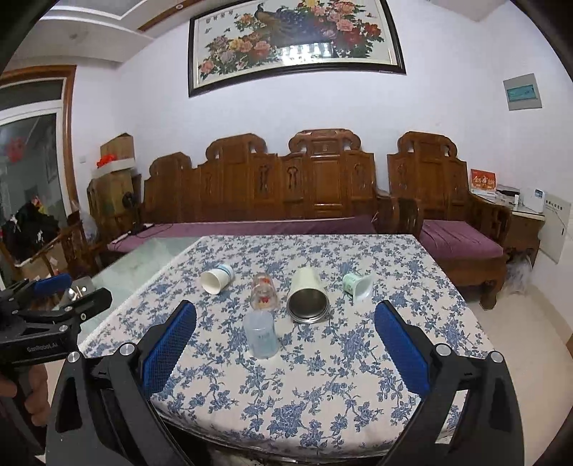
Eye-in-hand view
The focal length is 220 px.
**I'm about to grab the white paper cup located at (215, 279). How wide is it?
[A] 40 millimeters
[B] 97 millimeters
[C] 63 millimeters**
[C]

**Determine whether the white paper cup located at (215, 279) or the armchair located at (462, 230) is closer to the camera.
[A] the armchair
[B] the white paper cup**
[B]

